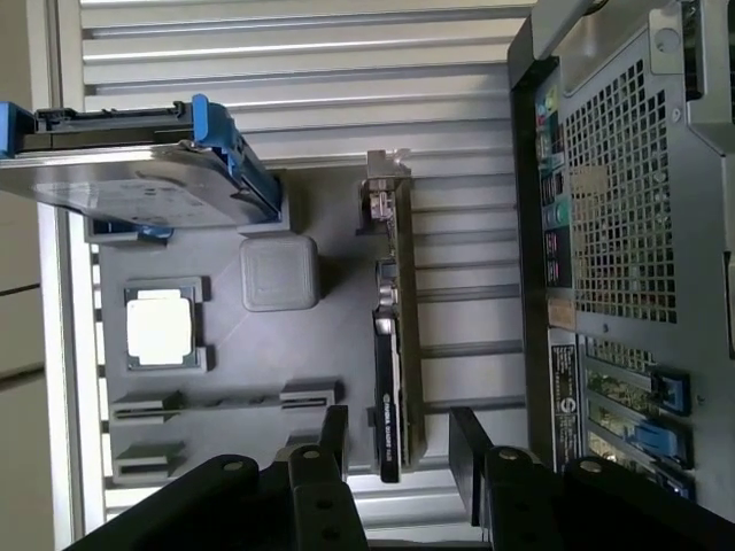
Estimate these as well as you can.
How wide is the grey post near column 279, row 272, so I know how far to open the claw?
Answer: ~2.9 centimeters
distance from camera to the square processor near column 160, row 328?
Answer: ~29.6 centimeters
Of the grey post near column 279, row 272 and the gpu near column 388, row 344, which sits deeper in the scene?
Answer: the gpu
